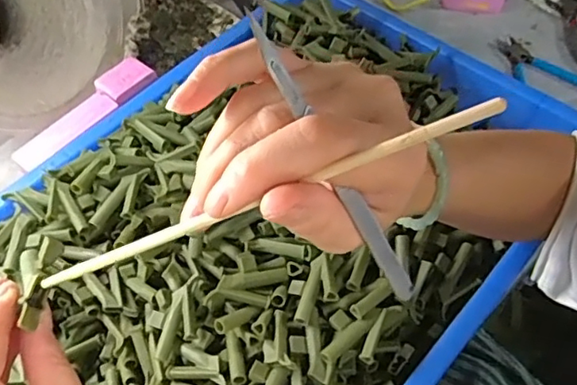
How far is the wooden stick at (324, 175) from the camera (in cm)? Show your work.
Opposite edges: (41, 283), (505, 102)
Real size ≈ 18.2 cm
Apparent size = sqrt((505 - 41)^2 + (283 - 102)^2) = 498 px
Focal length ≈ 560 px
Depth = focal length * real size / apparent size = 560 * 18.2 / 498 = 20.5 cm
